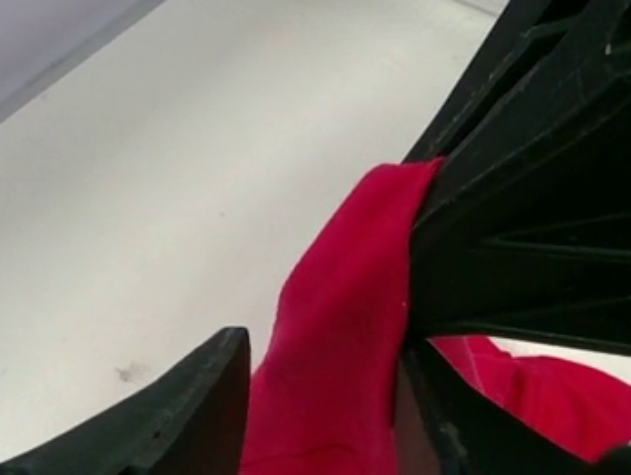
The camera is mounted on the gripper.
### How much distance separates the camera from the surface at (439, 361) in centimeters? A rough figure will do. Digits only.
12

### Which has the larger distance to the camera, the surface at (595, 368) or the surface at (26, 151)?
surface at (26, 151)

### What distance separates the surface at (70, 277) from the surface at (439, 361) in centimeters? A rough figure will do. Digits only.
47

